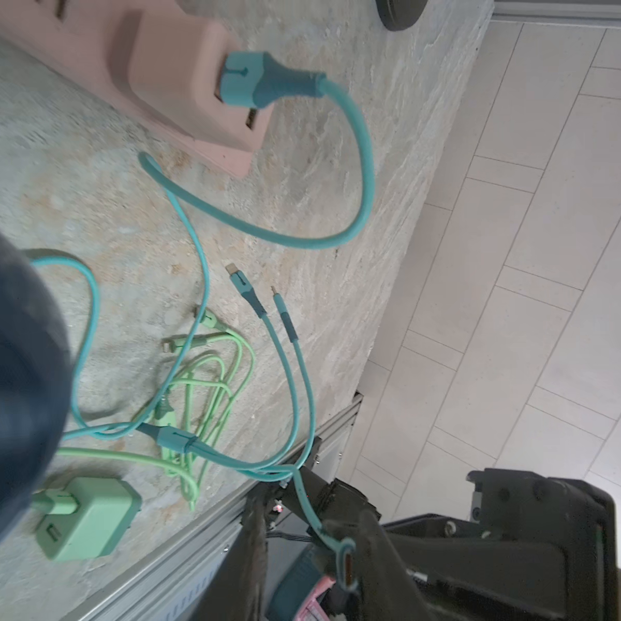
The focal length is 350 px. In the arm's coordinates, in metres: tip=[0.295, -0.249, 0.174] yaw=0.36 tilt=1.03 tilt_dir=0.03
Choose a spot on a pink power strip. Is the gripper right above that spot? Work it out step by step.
Pink power strip: pixel (163, 65)
Spot straight below the gripper: (18, 312)
Gap right in the image ≈ 0.060 m
Gap up in the image ≈ 0.083 m
Image right, in the arm's axes = (cos(yaw), sin(yaw)) = (cos(0.36), sin(0.36)) = (0.936, 0.352)
Image up, in the arm's axes = (-sin(yaw), cos(yaw)) = (-0.352, 0.936)
Move = gap right × image right + gap up × image up = 0.060 × (0.936, 0.352) + 0.083 × (-0.352, 0.936) = (0.027, 0.099) m
Target = tip + move = (0.295, -0.249) + (0.027, 0.099) = (0.322, -0.150) m
Distance to move = √(0.027² + 0.099²) = 0.103 m
Lined up (within 0.02 m)? 0.103 ≥ 0.02, so no
